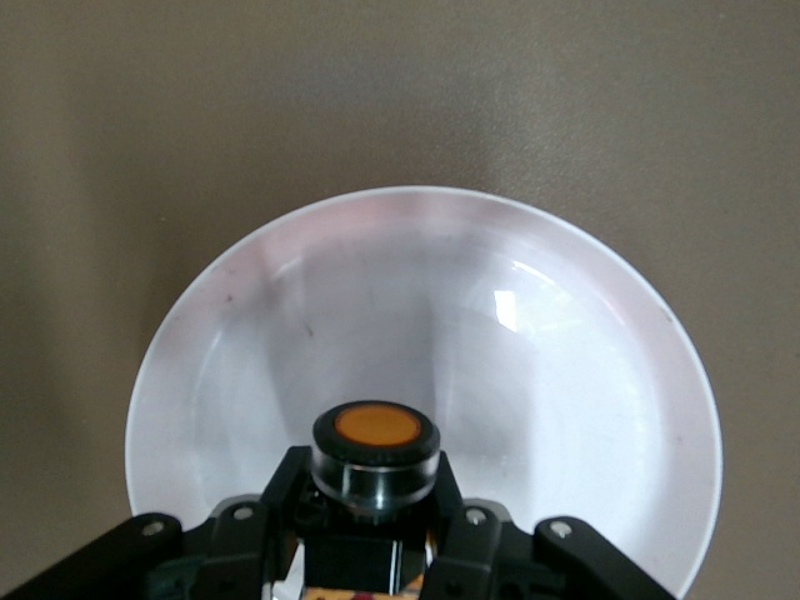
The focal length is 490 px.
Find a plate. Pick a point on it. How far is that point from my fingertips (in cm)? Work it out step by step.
Where the fingertips would meet: at (371, 478), depth: about 16.4 cm
Plate: at (459, 305), depth: about 15.2 cm
Ahead = object depth - fingertip depth = 15.2 - 16.4 = -1.2 cm
Right of the fingertips: about 2.8 cm
Down from the fingertips: about -5.9 cm
Distance = sqrt(ahead^2 + right^2 + down^2) = sqrt((-1.2)^2 + 2.8^2 + (-5.9)^2) = 6.6 cm
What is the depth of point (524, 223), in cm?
13.9
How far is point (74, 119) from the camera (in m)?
0.150
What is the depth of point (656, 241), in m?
0.151
